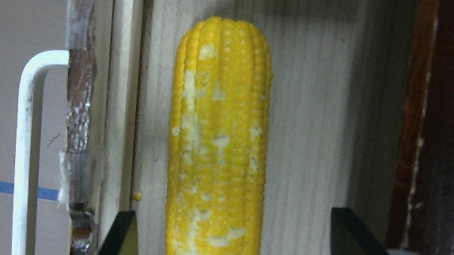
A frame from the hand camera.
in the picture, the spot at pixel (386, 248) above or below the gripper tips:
below
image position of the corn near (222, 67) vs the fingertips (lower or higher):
higher
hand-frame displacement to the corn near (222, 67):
0.3cm to the left / 6.7cm up / 2.0cm forward
